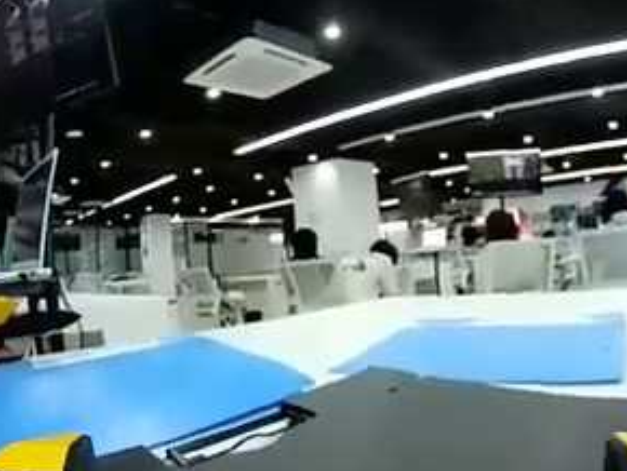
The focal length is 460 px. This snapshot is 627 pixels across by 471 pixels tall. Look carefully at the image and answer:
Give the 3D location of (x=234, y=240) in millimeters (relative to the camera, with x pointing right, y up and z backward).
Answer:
(-979, -66, -5643)

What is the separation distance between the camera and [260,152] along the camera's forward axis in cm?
550.0

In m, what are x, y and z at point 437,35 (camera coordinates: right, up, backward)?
(1.089, 1.797, -3.713)

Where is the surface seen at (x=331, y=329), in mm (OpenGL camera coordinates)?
(33, -172, -824)

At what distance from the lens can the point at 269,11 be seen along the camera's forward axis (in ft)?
10.71

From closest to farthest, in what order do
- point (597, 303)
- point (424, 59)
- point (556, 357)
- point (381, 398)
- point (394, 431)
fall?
point (394, 431)
point (381, 398)
point (556, 357)
point (597, 303)
point (424, 59)

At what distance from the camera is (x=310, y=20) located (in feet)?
11.26

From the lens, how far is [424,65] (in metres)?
4.25

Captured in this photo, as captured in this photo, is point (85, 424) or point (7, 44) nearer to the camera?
point (85, 424)

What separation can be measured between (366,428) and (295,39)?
3.70m

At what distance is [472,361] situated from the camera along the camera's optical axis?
0.46 meters

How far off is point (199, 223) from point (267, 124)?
4.978 ft

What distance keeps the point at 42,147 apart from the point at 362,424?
107.6 cm

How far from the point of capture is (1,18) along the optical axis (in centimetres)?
83.4

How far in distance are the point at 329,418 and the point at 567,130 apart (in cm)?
638.8

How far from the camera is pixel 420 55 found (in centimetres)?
406.0

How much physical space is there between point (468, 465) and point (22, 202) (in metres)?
1.12

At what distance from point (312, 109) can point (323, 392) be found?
16.559 feet

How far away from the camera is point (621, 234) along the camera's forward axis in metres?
2.21

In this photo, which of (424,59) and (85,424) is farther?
(424,59)

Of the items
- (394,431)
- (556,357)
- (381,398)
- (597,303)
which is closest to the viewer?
(394,431)

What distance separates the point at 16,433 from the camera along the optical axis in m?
0.25
